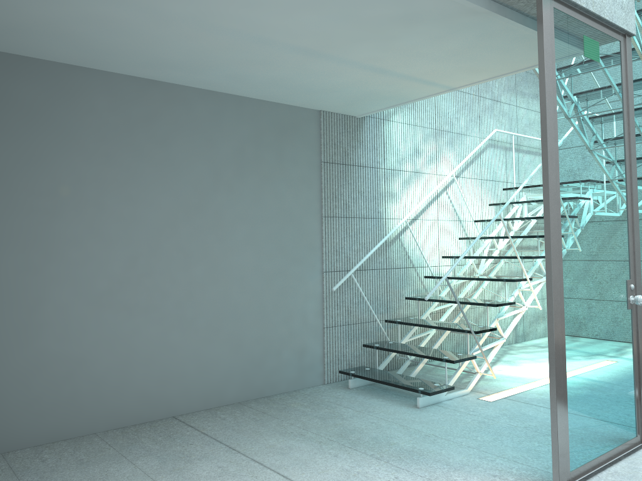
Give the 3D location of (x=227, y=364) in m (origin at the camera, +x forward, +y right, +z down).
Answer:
(3.53, -0.59, 0.91)

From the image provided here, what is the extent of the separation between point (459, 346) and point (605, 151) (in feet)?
9.15

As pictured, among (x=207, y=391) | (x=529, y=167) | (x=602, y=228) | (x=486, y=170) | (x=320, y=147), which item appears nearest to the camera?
(x=602, y=228)

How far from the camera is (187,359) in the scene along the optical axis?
3361 millimetres

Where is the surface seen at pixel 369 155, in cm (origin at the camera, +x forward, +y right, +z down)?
(440, 38, -52)

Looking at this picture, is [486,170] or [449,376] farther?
[486,170]

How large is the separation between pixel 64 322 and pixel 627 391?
2.84 meters

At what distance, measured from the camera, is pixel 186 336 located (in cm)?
336

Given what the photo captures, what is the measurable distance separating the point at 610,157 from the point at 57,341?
2933 millimetres

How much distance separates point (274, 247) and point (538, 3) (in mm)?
2210

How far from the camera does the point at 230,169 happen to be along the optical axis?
11.8 feet

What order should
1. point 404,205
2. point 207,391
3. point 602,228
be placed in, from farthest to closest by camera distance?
point 404,205 > point 207,391 > point 602,228

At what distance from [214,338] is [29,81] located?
1.79 m

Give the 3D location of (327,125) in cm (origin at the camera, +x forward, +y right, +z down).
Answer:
(413, 5, -71)

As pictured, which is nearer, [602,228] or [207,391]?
[602,228]

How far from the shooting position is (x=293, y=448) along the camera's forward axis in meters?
2.74

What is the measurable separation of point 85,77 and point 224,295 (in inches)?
59.6

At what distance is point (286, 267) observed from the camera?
12.6ft

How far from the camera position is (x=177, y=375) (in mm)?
3319

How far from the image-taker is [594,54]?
260cm

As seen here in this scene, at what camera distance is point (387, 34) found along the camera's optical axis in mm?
2657

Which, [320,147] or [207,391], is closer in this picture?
[207,391]

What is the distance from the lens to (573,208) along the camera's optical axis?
2.40 metres
